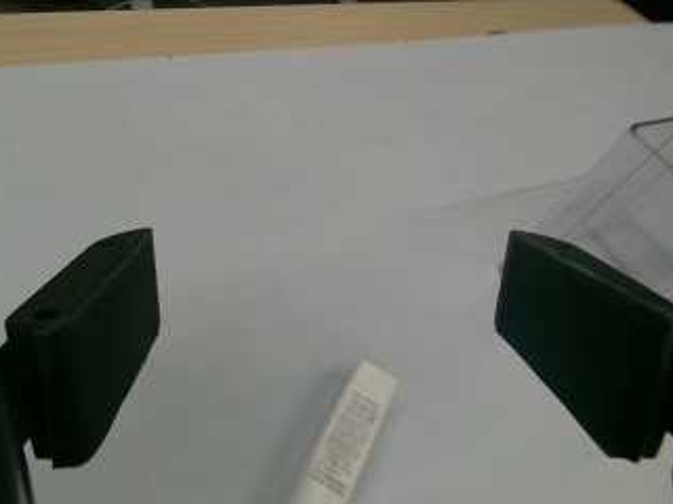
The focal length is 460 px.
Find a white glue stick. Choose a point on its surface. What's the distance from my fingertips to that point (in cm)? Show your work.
Where the fingertips would meet: at (339, 260), depth ≈ 11.2 cm
White glue stick: at (331, 473), depth ≈ 16.2 cm
Forward = object depth - fingertip depth = 16.2 - 11.2 = 5.0 cm
Right of the fingertips ≈ 0.2 cm
Down from the fingertips ≈ 7.7 cm
Straight-line distance = sqrt(forward^2 + right^2 + down^2) = sqrt(5.0^2 + 0.2^2 + 7.7^2) = 9.2 cm
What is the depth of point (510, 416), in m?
0.209
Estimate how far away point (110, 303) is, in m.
0.079
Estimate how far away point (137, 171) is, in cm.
25.2
